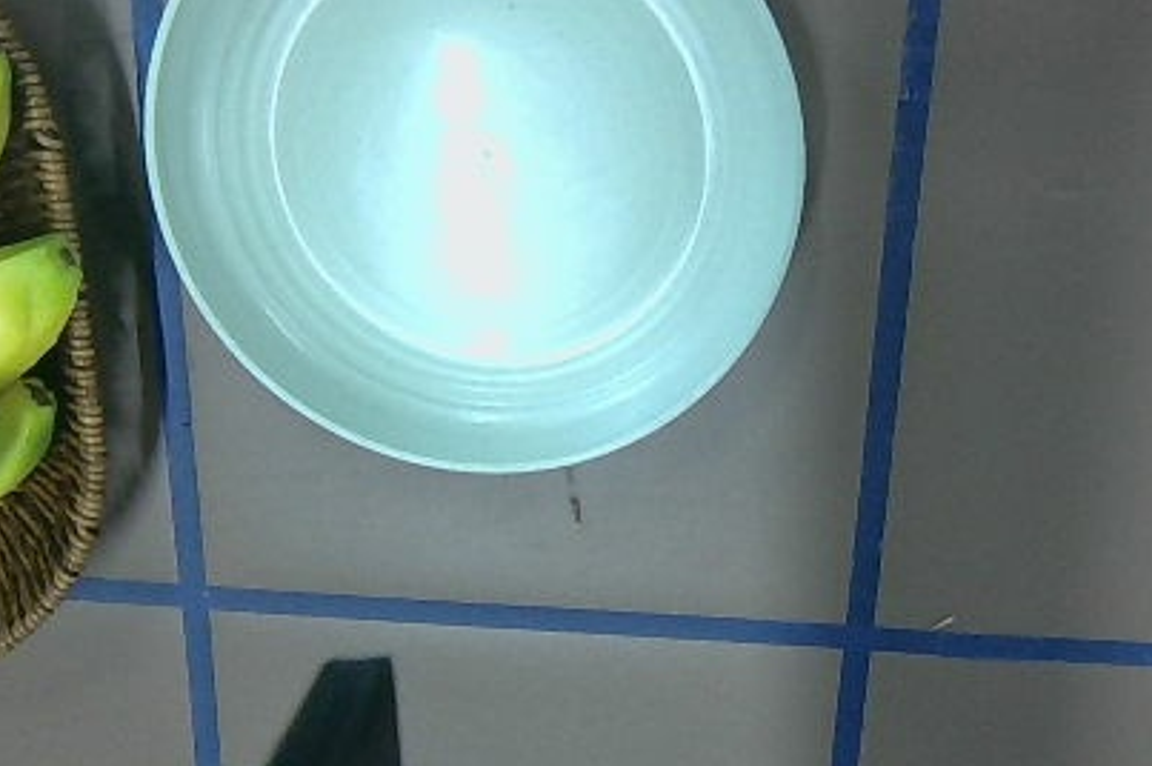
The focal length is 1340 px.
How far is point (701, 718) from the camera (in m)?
0.49
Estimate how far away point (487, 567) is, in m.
0.47
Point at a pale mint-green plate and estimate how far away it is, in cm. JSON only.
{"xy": [478, 138], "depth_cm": 41.3}
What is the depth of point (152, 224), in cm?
42.9
